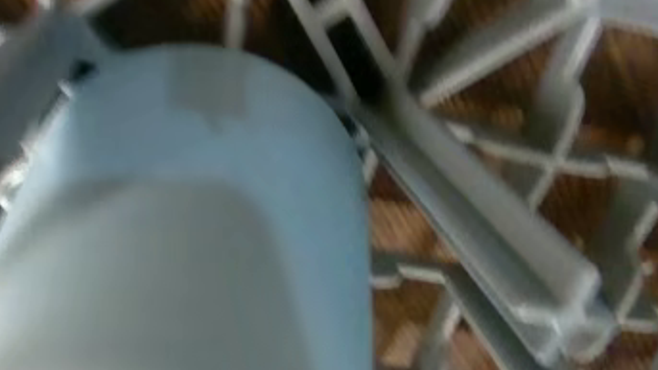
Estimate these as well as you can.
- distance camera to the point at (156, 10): 130mm
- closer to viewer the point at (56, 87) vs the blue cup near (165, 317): The blue cup near (165, 317)
